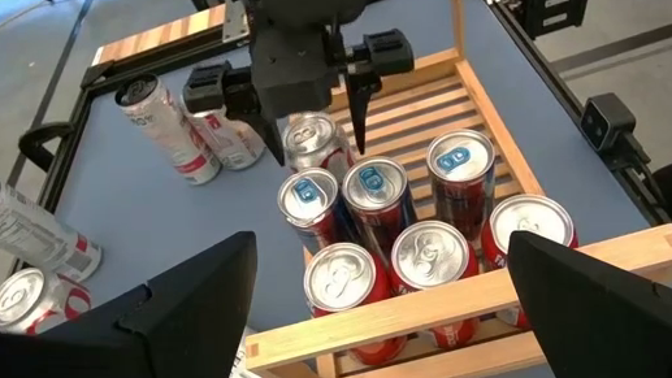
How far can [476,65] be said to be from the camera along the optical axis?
0.593 metres

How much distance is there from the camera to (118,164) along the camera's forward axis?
26.56 inches

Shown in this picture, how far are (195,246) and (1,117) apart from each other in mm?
3017

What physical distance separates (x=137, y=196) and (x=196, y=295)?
0.602 metres

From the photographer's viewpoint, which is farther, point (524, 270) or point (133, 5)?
point (133, 5)

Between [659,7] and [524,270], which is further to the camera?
[659,7]

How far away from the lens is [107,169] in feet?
2.210

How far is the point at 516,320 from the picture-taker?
0.358 meters

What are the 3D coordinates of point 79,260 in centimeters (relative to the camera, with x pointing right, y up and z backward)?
(-31.2, -8.7, -51.8)

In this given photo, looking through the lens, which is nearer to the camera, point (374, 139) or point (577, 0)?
point (374, 139)

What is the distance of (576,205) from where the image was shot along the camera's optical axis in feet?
1.401

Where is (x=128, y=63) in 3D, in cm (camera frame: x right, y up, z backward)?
(-43.2, 26.2, -86.9)

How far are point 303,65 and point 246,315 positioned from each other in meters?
0.201

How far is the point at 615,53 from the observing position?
1.735 meters

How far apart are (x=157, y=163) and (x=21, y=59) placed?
342.6 cm

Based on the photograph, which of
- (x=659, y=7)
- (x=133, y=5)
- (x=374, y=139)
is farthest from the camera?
(x=133, y=5)

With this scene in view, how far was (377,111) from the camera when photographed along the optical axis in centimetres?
59.8

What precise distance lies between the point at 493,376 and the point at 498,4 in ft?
1.835

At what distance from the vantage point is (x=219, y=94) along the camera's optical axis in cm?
31.8

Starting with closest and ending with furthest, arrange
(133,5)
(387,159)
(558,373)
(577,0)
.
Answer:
(558,373), (387,159), (577,0), (133,5)

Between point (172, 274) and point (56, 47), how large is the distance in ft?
12.577

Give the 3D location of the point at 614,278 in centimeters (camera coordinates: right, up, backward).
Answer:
(5.0, -1.6, -7.4)

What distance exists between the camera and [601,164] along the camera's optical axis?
1.473 ft
